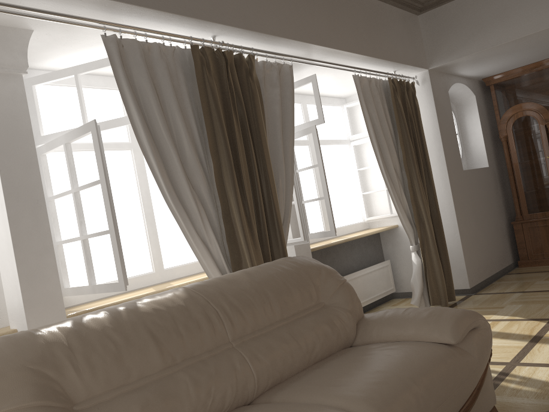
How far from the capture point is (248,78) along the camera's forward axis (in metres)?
3.44

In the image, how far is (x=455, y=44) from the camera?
5.15 m

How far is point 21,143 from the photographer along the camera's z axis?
2.72m

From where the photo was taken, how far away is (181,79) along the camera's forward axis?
10.2ft

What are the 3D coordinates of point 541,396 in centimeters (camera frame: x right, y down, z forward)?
(132, 94, 260)

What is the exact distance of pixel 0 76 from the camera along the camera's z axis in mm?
2694

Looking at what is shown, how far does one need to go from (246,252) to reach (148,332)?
128cm

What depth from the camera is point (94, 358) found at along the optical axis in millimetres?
1673

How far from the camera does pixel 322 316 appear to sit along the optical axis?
7.90ft

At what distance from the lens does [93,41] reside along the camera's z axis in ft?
10.1

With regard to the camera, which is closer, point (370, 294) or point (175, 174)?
point (175, 174)

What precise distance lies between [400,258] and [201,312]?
13.4 feet

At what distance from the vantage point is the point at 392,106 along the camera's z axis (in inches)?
199

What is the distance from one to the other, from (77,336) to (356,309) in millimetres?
1374

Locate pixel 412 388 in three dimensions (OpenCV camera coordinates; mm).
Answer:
(487, 643, 1862)

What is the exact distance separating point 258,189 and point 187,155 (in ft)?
1.73

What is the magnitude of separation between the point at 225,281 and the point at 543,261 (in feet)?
16.6

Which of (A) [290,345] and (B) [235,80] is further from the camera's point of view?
(B) [235,80]

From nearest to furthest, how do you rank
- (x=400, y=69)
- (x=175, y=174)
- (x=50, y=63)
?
1. (x=175, y=174)
2. (x=50, y=63)
3. (x=400, y=69)

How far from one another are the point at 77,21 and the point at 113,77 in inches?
39.2

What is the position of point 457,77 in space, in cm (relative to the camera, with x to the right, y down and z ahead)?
(203, -143, 591)

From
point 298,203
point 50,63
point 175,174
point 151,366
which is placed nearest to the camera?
point 151,366

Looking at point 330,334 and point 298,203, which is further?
point 298,203
